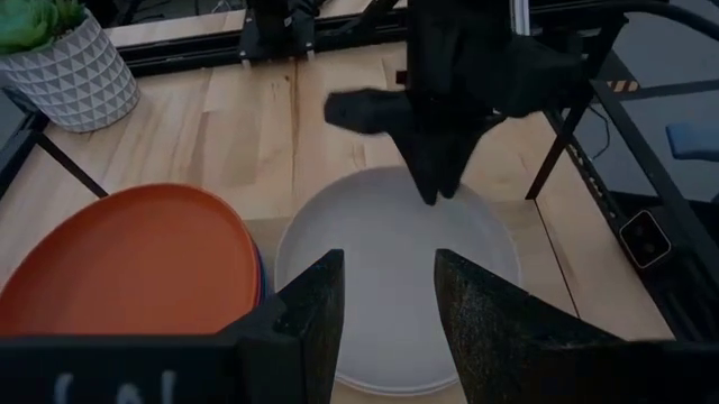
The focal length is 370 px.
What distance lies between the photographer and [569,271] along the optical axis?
1.109 ft

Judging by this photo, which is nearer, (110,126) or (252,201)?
(252,201)

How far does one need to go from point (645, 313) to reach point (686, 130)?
46.6 centimetres

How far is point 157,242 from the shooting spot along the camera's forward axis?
0.298m

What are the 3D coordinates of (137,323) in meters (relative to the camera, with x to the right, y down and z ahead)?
(-0.168, 0.089, 0.270)

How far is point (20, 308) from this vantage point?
26.3 centimetres

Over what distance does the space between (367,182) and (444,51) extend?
0.139 m

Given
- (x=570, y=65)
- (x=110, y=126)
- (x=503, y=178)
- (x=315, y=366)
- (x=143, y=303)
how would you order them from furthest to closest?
(x=110, y=126)
(x=503, y=178)
(x=143, y=303)
(x=570, y=65)
(x=315, y=366)

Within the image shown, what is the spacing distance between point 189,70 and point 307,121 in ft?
0.824

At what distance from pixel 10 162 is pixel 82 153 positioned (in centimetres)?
8.1

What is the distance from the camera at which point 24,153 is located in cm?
49.2

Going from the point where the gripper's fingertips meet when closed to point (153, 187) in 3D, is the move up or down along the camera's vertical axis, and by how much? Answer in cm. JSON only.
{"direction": "up", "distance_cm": 3.3}

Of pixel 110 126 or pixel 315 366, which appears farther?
pixel 110 126

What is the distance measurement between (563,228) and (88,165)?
585 mm

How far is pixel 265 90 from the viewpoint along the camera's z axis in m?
0.544

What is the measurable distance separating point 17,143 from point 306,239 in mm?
478

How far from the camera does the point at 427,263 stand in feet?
0.988

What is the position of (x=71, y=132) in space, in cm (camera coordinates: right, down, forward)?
(-42.2, -10.5, 52.2)

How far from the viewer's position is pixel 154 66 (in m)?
0.581

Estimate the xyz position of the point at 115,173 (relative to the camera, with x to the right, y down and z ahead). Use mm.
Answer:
(-319, -41, 466)

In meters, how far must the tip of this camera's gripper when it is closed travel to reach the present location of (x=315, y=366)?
0.048

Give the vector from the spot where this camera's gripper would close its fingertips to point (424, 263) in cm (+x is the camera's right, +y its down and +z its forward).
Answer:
(4.1, 2.9, 19.2)

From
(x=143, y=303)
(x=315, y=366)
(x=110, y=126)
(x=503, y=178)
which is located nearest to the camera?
(x=315, y=366)

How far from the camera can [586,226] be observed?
0.369 meters

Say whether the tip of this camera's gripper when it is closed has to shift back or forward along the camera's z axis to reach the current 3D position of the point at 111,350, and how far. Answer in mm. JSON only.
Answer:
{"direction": "back", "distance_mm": 75}

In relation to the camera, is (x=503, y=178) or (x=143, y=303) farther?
(x=503, y=178)

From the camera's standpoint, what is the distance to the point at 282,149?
467mm
